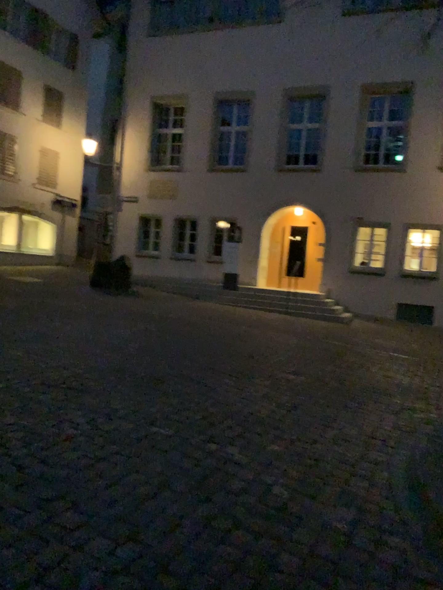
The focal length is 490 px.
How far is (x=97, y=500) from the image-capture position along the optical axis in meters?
2.51

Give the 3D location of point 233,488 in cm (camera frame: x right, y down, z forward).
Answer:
(7, 115, 282)

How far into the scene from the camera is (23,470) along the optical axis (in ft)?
9.02

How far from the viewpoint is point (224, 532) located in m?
2.35

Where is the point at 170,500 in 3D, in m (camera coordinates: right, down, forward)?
(-0.26, 1.12, 2.59)

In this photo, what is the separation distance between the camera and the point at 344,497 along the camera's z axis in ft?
9.30

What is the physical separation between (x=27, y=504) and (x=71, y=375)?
2.40m

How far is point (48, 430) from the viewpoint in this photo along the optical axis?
11.0ft

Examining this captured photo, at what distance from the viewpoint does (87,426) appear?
11.5 feet

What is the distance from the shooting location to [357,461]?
3.45 meters

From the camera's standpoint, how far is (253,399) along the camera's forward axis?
4762 mm

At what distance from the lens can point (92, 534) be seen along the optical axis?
7.21 ft

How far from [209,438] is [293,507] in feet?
3.44

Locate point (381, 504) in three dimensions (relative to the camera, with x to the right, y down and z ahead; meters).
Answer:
(0.91, 1.23, 2.78)

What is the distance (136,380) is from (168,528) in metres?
2.64
